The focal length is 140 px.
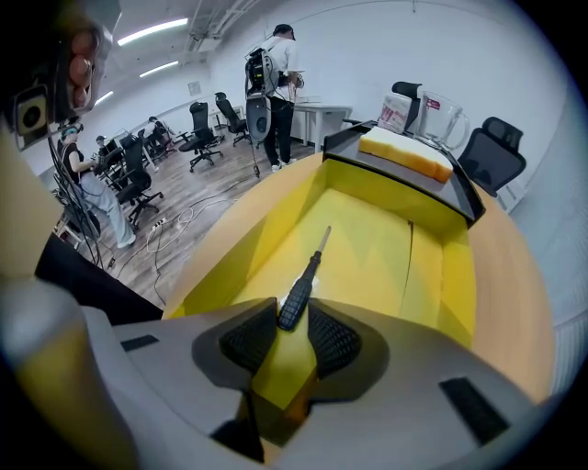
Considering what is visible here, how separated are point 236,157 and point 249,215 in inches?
97.83

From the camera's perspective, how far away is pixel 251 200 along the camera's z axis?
0.655ft

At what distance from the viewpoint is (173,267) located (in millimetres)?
909

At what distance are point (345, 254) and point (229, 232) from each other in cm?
14.1

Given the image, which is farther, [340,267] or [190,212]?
[190,212]

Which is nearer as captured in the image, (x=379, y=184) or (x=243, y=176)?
(x=379, y=184)

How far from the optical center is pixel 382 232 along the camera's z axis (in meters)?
0.148

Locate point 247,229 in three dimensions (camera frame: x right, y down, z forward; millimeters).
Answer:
(-61, -3, 168)

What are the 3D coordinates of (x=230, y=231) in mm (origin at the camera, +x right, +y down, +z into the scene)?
(-84, 0, 166)

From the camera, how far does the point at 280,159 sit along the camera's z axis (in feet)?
5.266

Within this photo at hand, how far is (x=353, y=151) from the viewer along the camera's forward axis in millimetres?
161

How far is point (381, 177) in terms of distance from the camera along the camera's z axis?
0.142 m

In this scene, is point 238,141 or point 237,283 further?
point 238,141

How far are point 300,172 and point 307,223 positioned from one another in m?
0.130

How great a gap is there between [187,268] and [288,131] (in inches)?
64.45

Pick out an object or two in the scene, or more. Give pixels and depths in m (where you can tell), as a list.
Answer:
- black-handled screwdriver [301, 286]: 0.115 m
- yellow drawer [390, 243]: 0.139 m
- black box [458, 188]

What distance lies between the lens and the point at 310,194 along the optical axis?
0.166 m

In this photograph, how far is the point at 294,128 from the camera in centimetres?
222.9
